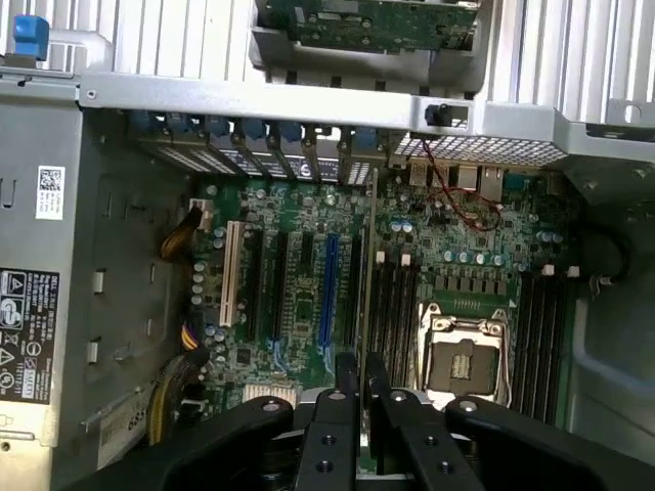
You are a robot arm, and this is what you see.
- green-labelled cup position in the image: not visible
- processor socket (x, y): (x=460, y=354)
